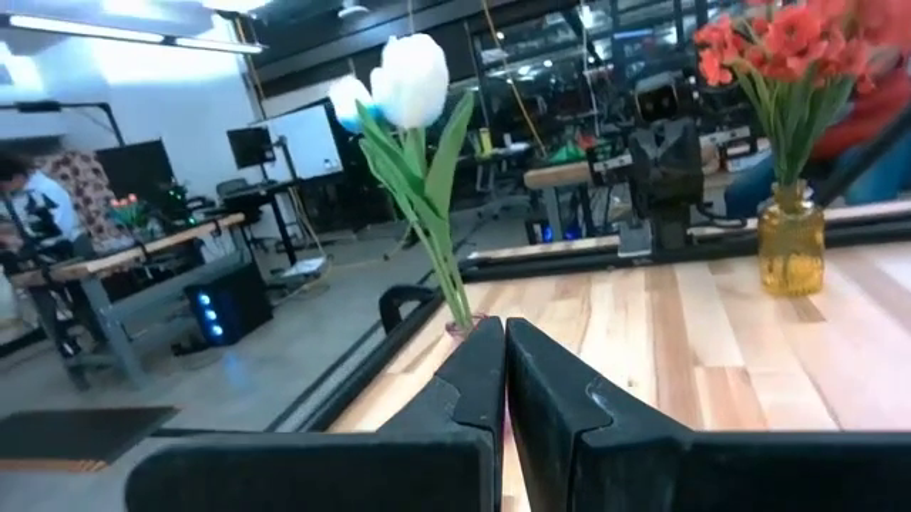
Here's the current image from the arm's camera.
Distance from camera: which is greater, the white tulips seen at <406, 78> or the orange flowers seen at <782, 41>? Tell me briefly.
That's the orange flowers.
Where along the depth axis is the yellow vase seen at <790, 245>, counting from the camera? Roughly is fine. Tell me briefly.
Its depth is about 52 centimetres.
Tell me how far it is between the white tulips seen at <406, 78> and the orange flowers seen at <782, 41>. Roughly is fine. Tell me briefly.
38 centimetres or so.
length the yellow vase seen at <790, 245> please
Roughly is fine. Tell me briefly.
It's about 13 centimetres long.
